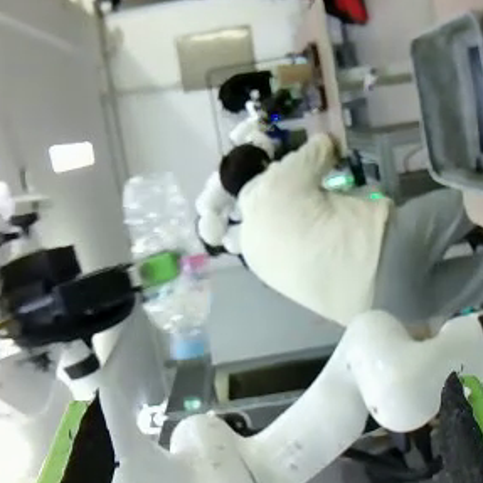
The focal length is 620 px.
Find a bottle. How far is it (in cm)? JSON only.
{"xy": [159, 216], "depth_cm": 53.5}
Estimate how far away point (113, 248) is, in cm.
514.5
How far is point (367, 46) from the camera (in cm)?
475.9
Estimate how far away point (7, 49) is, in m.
3.522
